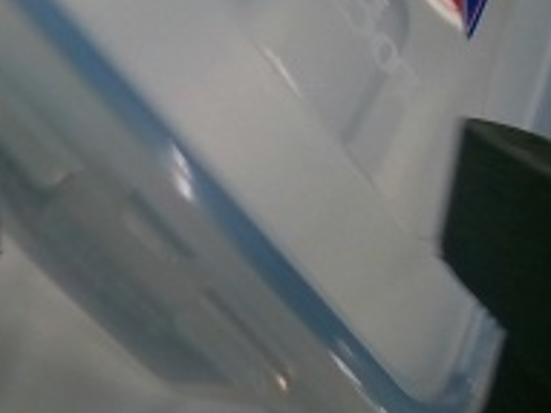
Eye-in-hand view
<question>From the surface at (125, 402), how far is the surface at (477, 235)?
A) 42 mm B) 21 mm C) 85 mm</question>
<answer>C</answer>
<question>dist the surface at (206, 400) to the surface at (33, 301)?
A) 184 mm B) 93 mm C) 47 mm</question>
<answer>C</answer>
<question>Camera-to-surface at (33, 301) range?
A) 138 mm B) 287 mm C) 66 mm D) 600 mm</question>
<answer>A</answer>
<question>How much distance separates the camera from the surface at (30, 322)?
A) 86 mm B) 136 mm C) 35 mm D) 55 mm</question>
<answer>B</answer>
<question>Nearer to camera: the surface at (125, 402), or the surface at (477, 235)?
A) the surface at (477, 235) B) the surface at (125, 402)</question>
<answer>A</answer>
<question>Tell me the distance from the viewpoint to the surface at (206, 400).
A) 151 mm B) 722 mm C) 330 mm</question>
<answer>A</answer>
